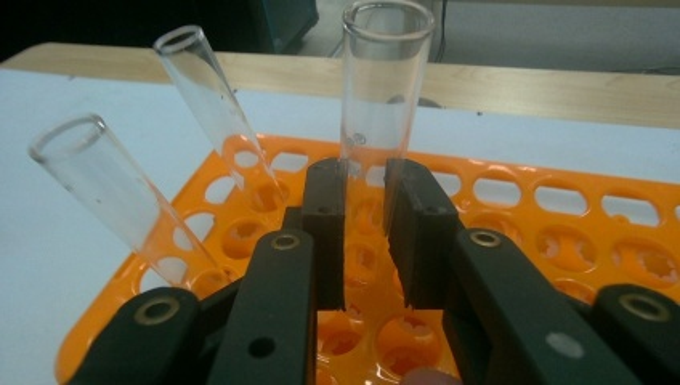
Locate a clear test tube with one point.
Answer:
(384, 89)

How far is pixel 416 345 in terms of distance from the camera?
0.10 meters

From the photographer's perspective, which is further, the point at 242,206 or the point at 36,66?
the point at 36,66

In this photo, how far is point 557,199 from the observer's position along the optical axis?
0.14 m

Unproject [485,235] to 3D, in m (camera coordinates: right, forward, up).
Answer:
(0.032, 0.076, -0.009)

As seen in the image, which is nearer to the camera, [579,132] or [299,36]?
[579,132]

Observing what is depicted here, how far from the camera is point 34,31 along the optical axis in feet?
3.27

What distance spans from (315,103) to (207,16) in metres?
1.24

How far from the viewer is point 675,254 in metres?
0.11

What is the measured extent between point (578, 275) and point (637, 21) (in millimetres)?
2193

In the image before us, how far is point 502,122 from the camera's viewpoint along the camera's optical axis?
0.24 metres

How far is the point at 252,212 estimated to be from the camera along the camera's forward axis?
0.14 metres

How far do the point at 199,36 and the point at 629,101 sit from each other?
0.31 metres

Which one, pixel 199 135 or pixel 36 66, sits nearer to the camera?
pixel 199 135

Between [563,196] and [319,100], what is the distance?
19.1 cm

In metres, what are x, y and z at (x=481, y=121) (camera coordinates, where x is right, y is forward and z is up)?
(0.099, 0.241, 0.049)

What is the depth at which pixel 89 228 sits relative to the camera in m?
0.21

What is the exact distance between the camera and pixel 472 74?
316mm

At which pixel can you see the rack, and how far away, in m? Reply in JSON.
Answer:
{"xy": [560, 217], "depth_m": 0.126}
